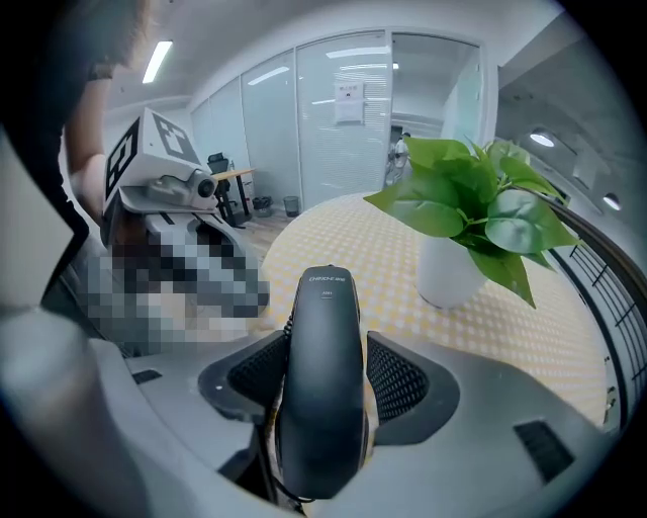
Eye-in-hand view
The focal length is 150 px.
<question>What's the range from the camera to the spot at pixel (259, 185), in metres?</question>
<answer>approximately 2.339 metres</answer>
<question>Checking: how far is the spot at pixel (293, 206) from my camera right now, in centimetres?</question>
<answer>approximately 211.8 centimetres</answer>
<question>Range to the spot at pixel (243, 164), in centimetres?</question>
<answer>approximately 222.1 centimetres</answer>
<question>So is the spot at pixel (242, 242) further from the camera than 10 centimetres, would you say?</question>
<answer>yes</answer>
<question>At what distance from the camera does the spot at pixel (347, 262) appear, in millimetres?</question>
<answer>approximately 239 millimetres</answer>
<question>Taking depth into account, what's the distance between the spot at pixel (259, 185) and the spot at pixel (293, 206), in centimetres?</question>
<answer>approximately 85.3 centimetres</answer>
